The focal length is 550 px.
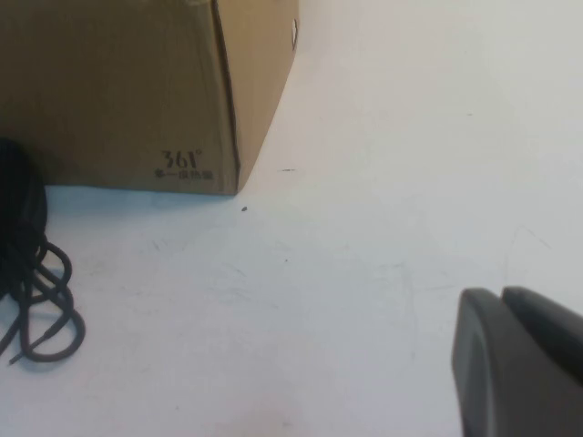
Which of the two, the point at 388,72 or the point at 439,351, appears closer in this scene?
the point at 439,351

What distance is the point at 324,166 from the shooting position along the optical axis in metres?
0.36

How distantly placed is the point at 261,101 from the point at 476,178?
0.15m

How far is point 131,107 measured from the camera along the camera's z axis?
0.959 ft

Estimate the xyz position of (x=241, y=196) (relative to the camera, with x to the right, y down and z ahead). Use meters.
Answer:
(-0.027, -0.018, 0.346)

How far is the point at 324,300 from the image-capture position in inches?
10.95

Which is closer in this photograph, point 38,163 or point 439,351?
point 439,351

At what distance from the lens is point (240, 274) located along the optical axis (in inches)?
11.63

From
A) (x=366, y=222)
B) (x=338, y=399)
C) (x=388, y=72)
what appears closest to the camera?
(x=338, y=399)

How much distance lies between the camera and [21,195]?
0.33m

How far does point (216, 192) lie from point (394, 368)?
6.12 inches

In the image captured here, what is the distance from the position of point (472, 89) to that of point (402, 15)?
5.92 inches

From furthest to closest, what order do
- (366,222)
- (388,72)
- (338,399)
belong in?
(388,72) → (366,222) → (338,399)

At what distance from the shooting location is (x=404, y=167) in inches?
14.05

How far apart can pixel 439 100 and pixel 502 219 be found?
0.441 feet

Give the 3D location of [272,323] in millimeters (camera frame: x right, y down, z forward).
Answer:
(-5, 49, 270)

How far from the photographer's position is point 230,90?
0.29 m

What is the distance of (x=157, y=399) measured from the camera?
0.796 feet

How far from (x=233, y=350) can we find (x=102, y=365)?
61mm

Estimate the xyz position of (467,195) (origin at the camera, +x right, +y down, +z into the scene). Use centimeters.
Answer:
(11.1, -1.8, 33.3)

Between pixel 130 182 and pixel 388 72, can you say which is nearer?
pixel 130 182

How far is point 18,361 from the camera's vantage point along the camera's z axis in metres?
0.26

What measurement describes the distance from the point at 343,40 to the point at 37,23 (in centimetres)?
30.2
